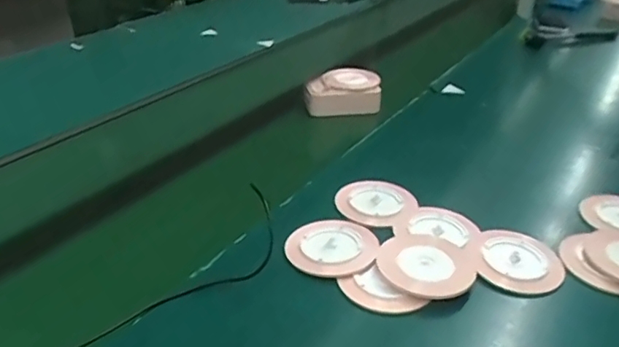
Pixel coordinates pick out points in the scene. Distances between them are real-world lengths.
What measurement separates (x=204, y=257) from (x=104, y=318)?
4.58 inches

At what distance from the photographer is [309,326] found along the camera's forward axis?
1.694ft

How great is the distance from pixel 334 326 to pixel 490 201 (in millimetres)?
867

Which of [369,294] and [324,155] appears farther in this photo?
[324,155]

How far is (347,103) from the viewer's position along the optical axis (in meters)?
0.933

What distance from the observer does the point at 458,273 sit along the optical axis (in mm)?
571

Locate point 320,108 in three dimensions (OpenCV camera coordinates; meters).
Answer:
(0.018, -0.109, 0.932)

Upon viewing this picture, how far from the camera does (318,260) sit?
1.912ft

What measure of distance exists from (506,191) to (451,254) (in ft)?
2.182

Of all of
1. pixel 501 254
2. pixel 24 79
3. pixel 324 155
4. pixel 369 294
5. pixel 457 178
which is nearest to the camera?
pixel 369 294

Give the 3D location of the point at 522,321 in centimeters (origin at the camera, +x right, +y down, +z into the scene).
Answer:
(20.3, 14.2, 53.3)

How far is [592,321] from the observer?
0.543 m

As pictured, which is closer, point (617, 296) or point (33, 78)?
point (617, 296)

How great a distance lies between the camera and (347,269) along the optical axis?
57.6 cm

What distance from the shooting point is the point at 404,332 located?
1.646 feet

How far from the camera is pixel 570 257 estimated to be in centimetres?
59.6

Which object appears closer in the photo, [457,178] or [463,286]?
[463,286]

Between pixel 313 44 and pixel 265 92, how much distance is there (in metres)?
0.164

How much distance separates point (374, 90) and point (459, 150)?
0.323 meters

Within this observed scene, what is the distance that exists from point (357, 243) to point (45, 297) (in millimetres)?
314

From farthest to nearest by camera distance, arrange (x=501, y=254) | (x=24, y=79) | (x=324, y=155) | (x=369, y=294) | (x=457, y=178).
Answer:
(x=457, y=178) > (x=24, y=79) > (x=324, y=155) > (x=501, y=254) > (x=369, y=294)

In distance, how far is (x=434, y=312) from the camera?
1.749 feet

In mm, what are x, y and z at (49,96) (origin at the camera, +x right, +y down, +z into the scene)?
(-534, -158, 1145)
